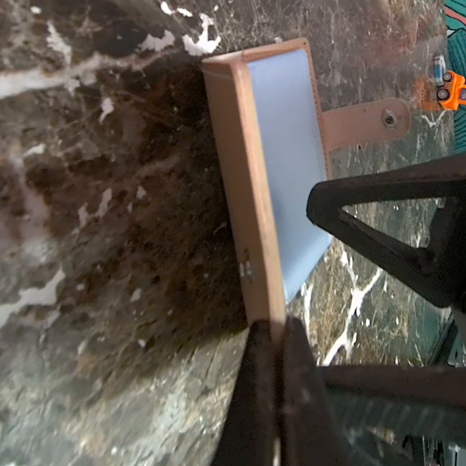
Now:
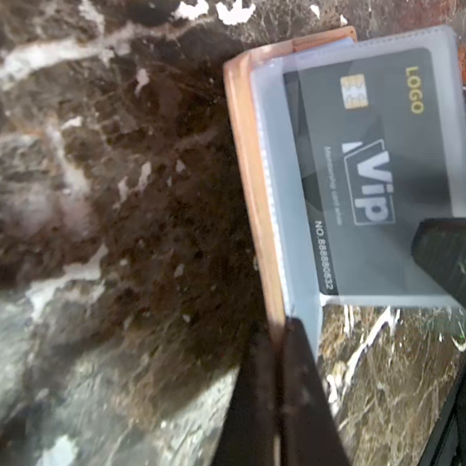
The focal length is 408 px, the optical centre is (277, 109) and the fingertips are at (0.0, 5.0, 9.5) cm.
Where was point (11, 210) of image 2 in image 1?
out of view
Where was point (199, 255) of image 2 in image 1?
[156, 280]
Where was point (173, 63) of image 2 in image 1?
[138, 93]
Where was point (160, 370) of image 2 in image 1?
[112, 395]
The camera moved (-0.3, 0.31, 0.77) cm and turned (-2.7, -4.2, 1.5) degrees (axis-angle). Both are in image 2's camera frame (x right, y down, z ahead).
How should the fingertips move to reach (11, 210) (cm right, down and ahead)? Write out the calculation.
Same point in image 1: out of view, so can't triangulate
Depth ≈ 8.6 cm
Right of the camera = (x - centre x) × depth / focal length = (11 - 277) × 8.6 / 408 = -5.6 cm
Down from the camera = (y - centre y) × depth / focal length = (210 - 109) × 8.6 / 408 = 2.1 cm
Offset = (right, down, depth) - fingertips = (-5.6, 2.1, 8.6) - (0.0, 5.0, 9.5) = (-5.6, -2.9, -0.9) cm
Is that point where the fingertips would close? no
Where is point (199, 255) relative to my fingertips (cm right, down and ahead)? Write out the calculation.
Same point in image 1: (156, 280)
Lens distortion: small
Without the rotation = (156, 280) rotated by (2.7, 4.2, -1.5) degrees = (194, 258)
Disparity in x = 194 - 199 = -5 px, too small to triangulate
Depth ≈ 12.5 cm
Right of the camera ≈ -2.4 cm
Down from the camera ≈ 4.2 cm
Offset = (right, down, depth) - fingertips = (-2.4, 4.2, 12.5) - (0.0, 5.0, 9.5) = (-2.4, -0.8, 3.0) cm
Is that point where the fingertips would close? no
